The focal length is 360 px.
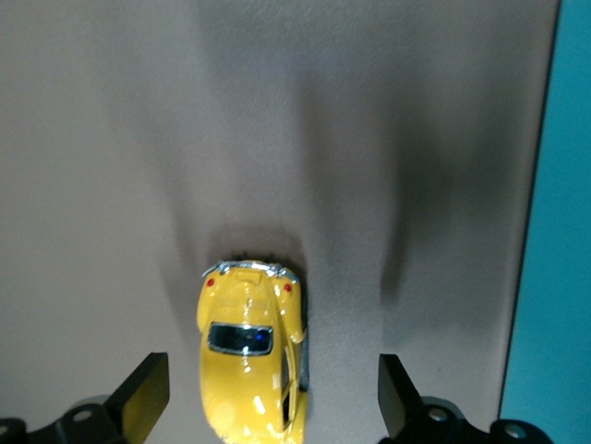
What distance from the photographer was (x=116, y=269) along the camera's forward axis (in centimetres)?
17.4

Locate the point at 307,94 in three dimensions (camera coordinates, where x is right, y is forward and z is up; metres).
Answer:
(0.003, 0.125, 0.046)

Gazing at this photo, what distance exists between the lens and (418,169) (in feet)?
0.43

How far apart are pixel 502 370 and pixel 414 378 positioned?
0.04 m

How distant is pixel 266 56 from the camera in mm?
121

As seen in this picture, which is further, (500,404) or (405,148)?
(500,404)

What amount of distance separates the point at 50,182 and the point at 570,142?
20.5 cm

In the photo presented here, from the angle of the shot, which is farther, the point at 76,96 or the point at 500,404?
the point at 500,404

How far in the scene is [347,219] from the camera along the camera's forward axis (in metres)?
0.14

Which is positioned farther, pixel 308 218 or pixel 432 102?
pixel 308 218

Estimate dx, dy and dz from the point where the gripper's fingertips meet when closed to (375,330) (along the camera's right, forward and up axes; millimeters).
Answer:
(46, 3, 13)

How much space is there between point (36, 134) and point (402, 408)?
176mm

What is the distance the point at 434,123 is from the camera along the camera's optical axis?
0.12 metres

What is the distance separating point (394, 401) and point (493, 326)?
0.06 m

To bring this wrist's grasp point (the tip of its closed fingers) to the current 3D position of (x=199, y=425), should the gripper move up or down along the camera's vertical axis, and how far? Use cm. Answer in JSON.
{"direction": "down", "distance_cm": 6.0}

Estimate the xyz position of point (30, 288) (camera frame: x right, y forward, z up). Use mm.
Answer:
(-143, 188, -33)

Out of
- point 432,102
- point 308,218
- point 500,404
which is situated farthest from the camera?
point 500,404

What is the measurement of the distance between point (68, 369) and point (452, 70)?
251mm

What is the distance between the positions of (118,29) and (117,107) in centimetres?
2.8

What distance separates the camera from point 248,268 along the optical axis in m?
0.15

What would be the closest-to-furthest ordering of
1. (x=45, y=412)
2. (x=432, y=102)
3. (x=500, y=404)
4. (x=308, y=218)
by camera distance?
(x=432, y=102) < (x=308, y=218) < (x=500, y=404) < (x=45, y=412)

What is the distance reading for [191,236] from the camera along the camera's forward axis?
159 mm

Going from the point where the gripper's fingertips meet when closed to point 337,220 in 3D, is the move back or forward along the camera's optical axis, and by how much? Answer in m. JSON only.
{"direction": "back", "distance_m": 0.019}

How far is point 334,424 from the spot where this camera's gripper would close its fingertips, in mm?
67

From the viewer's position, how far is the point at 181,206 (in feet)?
0.50

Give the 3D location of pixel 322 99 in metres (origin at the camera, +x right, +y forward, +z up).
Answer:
(0.008, 0.125, 0.044)

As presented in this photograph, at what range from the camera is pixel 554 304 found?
0.453ft
